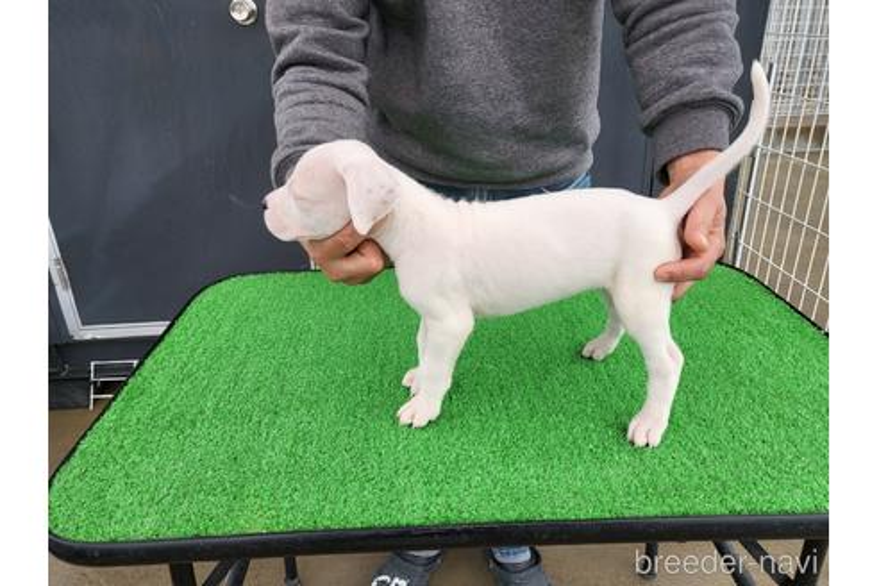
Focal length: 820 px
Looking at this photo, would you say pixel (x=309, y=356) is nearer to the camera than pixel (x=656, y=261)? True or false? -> false
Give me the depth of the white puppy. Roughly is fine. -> about 80 centimetres
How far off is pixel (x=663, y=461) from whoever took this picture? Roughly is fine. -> about 83 centimetres
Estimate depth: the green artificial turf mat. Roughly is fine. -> about 87 centimetres
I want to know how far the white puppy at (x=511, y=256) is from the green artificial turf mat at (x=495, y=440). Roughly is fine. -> about 20 centimetres
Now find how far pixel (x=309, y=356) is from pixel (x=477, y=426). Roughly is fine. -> about 26 centimetres
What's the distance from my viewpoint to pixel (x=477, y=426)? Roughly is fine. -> about 89 centimetres
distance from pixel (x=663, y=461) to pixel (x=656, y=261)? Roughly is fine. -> about 20 centimetres
